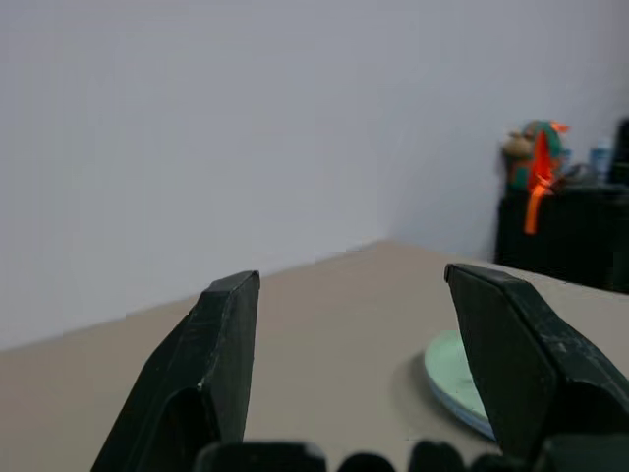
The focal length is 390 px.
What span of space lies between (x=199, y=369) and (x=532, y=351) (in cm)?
5.6

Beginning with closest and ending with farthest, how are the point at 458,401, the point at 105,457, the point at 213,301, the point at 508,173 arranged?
the point at 105,457 → the point at 213,301 → the point at 458,401 → the point at 508,173

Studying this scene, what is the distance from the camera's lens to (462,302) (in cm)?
9.7

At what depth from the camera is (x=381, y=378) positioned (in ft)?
1.446

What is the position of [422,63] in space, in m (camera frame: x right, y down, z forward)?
(0.237, -0.389, 0.856)

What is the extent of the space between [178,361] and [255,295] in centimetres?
3.5

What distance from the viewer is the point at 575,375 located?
61 millimetres

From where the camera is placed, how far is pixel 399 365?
1.516 feet

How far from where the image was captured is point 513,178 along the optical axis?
44.61 inches

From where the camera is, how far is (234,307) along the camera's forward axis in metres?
0.076

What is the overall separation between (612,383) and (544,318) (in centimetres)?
1.4

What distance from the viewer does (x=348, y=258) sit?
0.850 meters

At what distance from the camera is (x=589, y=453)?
0.051 meters

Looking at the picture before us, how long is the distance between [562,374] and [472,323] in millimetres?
30

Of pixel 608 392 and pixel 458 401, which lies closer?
pixel 608 392

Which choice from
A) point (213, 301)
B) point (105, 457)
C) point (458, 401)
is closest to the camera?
point (105, 457)

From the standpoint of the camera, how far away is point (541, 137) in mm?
1056

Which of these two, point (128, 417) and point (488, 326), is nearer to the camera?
point (128, 417)

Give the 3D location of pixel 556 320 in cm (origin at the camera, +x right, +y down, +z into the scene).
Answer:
(4.3, 1.5, 6.9)

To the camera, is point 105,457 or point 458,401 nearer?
point 105,457

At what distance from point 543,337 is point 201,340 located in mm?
59

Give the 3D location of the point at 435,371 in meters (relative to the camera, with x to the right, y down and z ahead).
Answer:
(0.128, 0.140, 0.409)

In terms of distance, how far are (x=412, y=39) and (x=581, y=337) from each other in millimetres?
900
